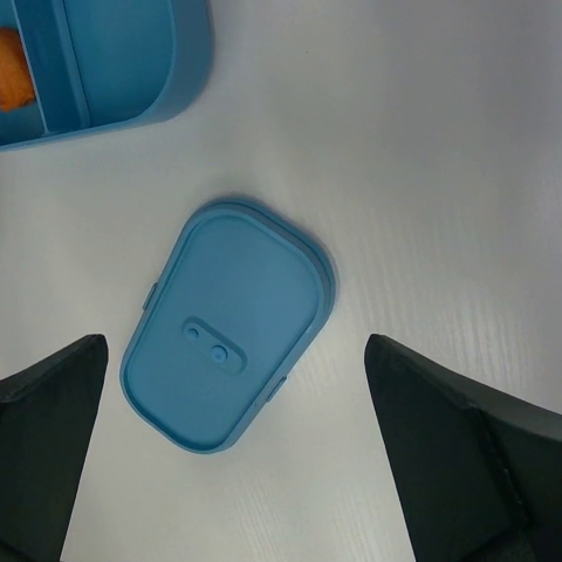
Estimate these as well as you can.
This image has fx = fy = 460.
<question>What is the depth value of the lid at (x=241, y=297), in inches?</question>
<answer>Around 10.8 inches.</answer>
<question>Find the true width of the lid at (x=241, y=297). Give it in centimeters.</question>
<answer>Around 10.0 centimeters.</answer>
